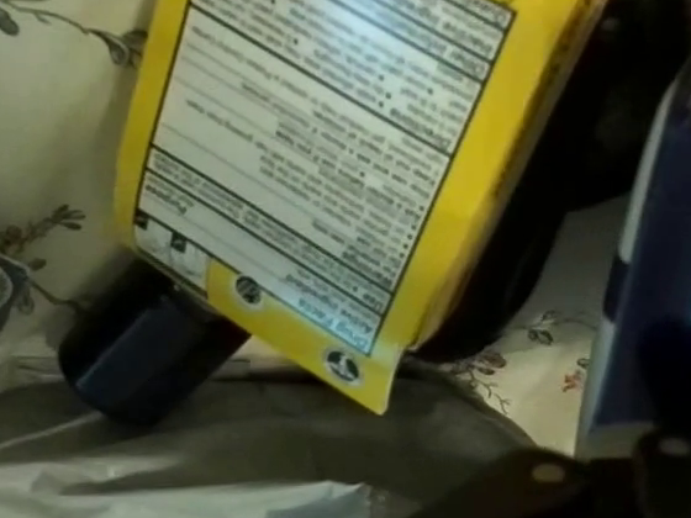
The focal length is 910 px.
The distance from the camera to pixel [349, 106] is 8 in.
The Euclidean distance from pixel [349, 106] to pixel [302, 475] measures 4 in.
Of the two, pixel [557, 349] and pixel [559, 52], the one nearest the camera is pixel [559, 52].
